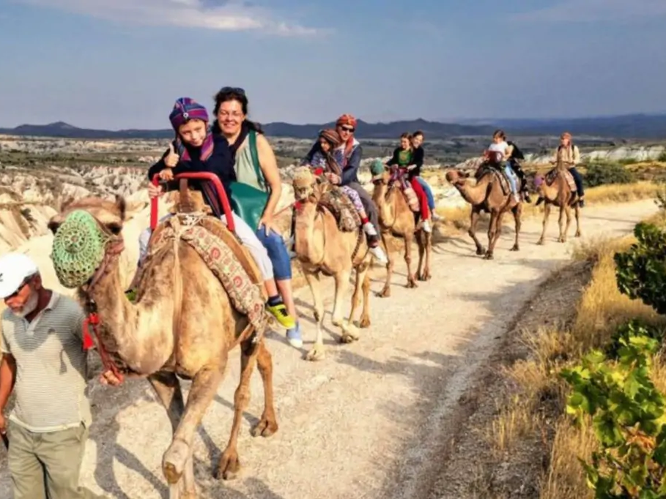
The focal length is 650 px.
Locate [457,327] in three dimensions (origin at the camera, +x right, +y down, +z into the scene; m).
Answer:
(1.89, 1.18, 9.91)

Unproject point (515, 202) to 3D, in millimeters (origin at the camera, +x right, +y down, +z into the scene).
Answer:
(4615, -1196, 16503)

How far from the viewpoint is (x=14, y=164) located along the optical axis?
62983 millimetres

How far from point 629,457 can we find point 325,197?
6.04m

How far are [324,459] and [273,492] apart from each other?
664 mm

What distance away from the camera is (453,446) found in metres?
5.89

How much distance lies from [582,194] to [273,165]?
15938mm

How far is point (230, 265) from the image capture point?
4648 millimetres

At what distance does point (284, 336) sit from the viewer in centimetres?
951

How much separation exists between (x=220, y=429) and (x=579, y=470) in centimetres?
353

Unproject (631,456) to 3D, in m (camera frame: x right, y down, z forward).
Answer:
(1.55, 1.07, 3.38)

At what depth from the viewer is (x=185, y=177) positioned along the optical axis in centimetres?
494

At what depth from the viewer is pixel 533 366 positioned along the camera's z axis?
6.77 meters

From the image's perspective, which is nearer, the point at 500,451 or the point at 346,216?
the point at 500,451

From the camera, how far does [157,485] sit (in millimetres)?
5593

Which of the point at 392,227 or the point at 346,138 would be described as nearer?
the point at 346,138

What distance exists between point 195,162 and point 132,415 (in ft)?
10.4

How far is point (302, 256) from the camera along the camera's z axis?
26.3 ft

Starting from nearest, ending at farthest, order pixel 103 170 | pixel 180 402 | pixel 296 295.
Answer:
1. pixel 180 402
2. pixel 296 295
3. pixel 103 170

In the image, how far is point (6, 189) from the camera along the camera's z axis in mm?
40645

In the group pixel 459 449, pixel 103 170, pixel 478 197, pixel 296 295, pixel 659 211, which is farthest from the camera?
pixel 103 170

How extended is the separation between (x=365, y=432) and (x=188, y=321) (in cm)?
298

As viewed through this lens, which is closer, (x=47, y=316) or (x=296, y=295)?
(x=47, y=316)
